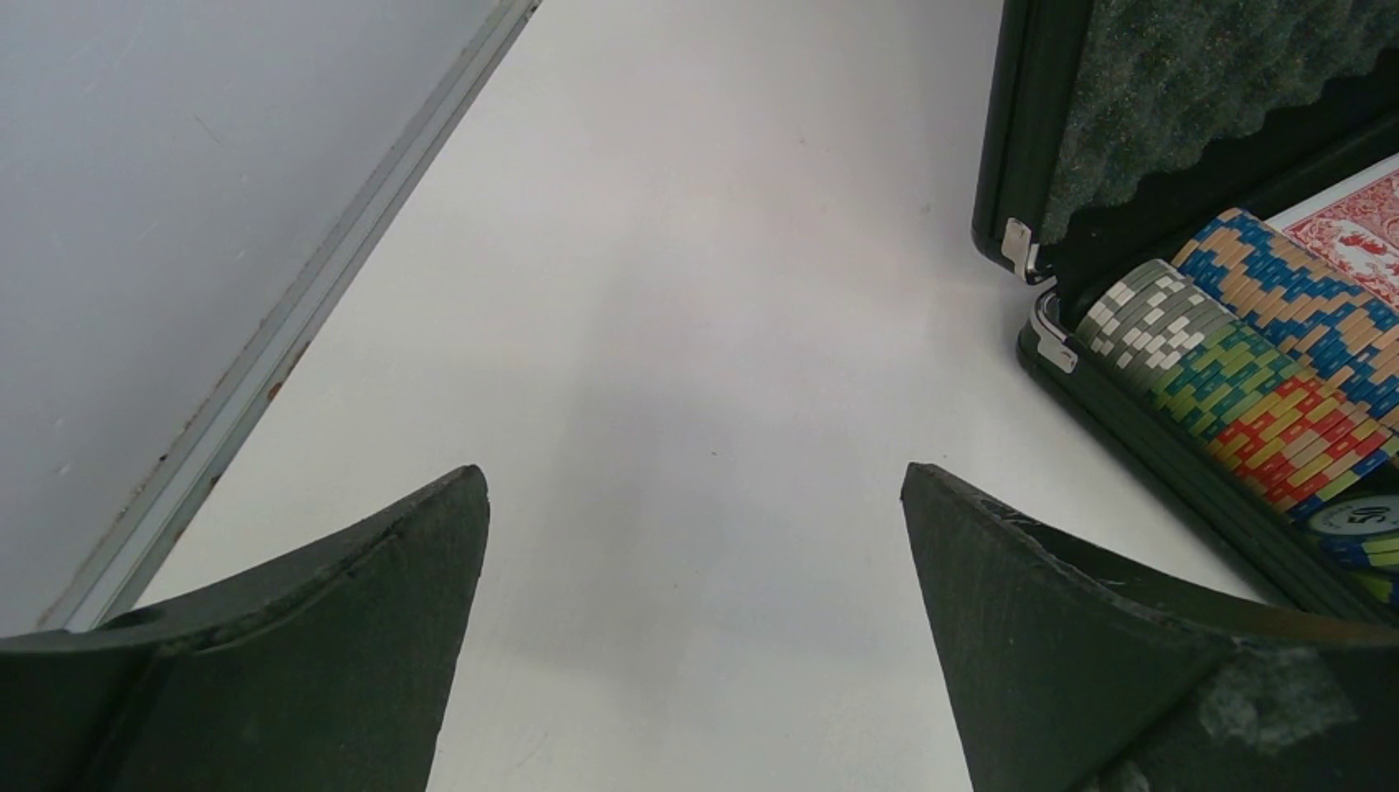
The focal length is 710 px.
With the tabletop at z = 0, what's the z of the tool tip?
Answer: 9.3 cm
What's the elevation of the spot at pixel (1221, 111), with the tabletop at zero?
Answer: 6.1 cm
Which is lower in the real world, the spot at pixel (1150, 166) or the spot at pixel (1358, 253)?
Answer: the spot at pixel (1358, 253)
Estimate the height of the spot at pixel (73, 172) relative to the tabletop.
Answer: 7.2 cm
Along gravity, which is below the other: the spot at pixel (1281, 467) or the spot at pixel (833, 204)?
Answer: the spot at pixel (833, 204)
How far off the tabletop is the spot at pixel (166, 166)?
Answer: 5.2 cm
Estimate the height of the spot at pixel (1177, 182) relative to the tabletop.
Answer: 4.5 cm
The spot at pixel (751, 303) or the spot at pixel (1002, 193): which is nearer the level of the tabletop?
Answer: the spot at pixel (751, 303)
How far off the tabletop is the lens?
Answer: 22.8 cm
